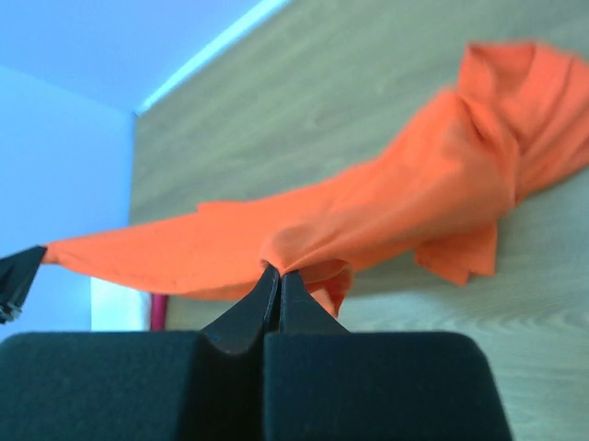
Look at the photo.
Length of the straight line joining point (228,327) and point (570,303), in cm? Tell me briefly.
The direct distance between point (228,327) and point (570,303) works out to 30.3 cm.
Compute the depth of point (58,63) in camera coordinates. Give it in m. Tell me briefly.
The distance from the camera to point (58,63) is 0.759 m.
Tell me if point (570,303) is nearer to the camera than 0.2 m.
no
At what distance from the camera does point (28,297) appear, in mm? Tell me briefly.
The estimated depth of point (28,297) from the camera is 708 mm.
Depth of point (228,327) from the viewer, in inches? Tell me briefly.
The z-distance from the camera to point (228,327) is 3.2 in.
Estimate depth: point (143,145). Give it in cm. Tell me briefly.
In this image, the depth of point (143,145) is roughly 80.6 cm.
